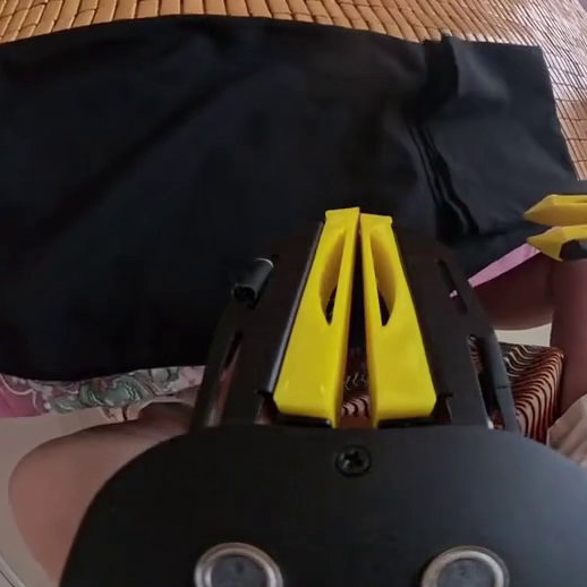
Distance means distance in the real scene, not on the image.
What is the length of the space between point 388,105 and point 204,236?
0.223m

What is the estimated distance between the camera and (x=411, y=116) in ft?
0.932

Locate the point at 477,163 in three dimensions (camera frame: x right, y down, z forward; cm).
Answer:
(20.7, -14.0, 29.8)

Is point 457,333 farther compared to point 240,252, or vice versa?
point 240,252

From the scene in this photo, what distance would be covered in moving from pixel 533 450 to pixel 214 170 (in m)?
0.259

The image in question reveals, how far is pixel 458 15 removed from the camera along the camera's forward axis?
0.341 metres

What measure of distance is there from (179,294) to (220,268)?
1.44 inches

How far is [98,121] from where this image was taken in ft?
0.730

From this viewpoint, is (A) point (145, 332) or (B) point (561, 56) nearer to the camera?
(A) point (145, 332)

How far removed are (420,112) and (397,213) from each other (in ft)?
0.424

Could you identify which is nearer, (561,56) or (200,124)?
(200,124)

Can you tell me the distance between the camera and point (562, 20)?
44.8cm

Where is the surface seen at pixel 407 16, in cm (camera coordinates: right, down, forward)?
(14.7, -38.9, 31.7)

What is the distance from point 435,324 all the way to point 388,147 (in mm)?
253

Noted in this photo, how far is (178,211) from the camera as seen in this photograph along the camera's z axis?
0.782 ft

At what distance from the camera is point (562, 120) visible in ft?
1.188

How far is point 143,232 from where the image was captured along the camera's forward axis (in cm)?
23.2

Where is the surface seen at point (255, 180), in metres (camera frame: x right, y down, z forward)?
(-0.033, -0.089, 0.252)

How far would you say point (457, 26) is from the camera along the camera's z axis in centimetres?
33.4

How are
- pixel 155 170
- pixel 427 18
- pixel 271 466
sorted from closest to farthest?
1. pixel 271 466
2. pixel 155 170
3. pixel 427 18

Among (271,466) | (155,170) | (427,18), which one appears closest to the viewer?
(271,466)

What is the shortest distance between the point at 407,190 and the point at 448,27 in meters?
0.330

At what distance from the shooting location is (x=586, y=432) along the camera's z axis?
0.242 metres
